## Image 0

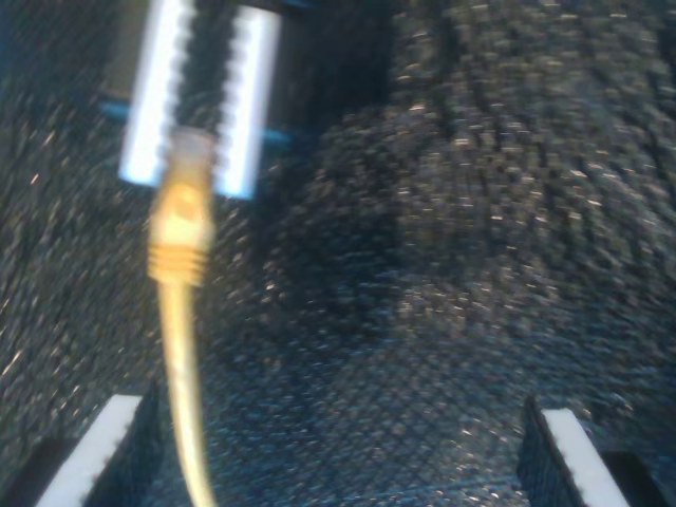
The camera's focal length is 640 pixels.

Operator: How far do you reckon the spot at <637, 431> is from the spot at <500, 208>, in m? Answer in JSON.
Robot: {"value_m": 0.145}
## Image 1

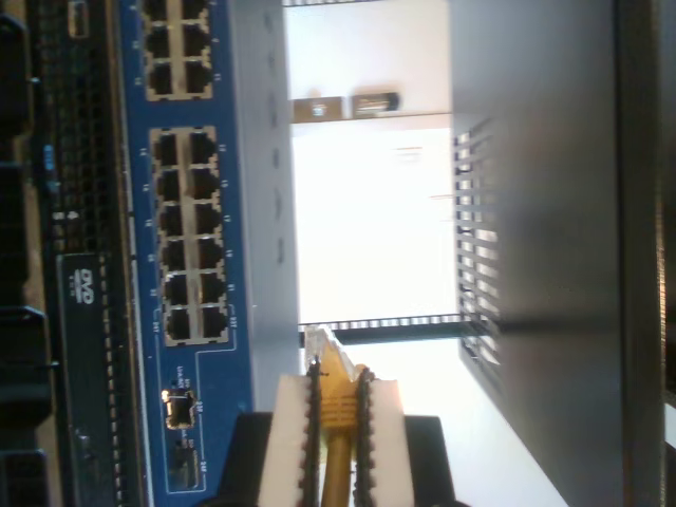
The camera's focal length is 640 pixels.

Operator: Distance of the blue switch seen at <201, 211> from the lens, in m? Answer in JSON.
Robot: {"value_m": 0.258}
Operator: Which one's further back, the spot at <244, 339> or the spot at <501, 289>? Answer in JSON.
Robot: {"value": "spot at <501, 289>"}
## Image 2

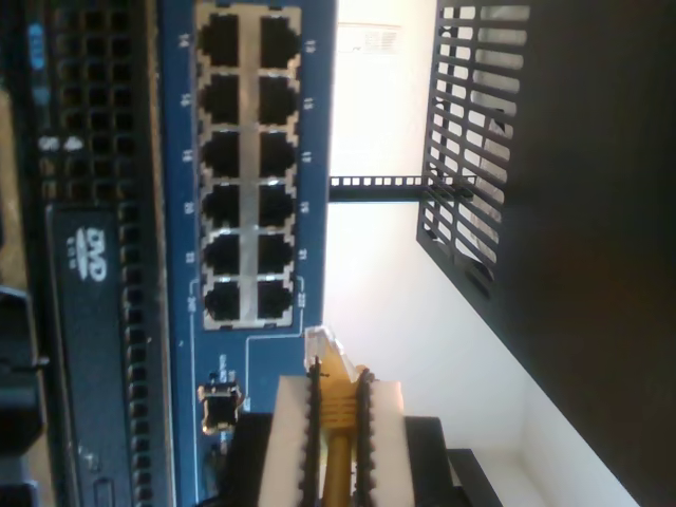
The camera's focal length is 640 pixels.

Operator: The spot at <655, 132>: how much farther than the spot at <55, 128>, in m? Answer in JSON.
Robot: {"value_m": 0.128}
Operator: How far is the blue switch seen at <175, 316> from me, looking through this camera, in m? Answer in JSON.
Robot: {"value_m": 0.180}
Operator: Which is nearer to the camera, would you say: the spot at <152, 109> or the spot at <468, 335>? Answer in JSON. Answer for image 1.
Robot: {"value": "spot at <152, 109>"}
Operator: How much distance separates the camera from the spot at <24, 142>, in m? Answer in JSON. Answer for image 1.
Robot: {"value_m": 0.242}
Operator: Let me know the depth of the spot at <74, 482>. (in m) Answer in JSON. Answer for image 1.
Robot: {"value_m": 0.254}
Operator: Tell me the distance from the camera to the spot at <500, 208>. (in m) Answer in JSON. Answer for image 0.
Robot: {"value_m": 0.380}
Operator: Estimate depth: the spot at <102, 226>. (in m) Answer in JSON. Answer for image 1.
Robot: {"value_m": 0.247}
